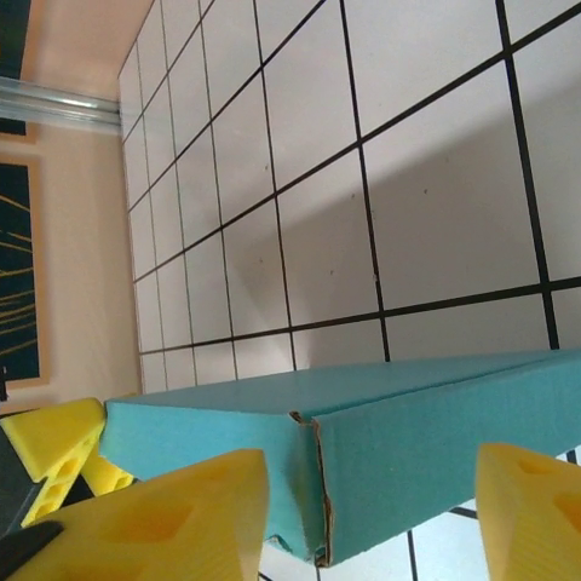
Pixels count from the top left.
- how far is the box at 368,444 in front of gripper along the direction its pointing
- about 8 millimetres
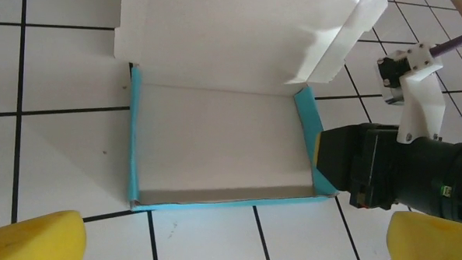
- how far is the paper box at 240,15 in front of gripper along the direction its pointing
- about 213 millimetres
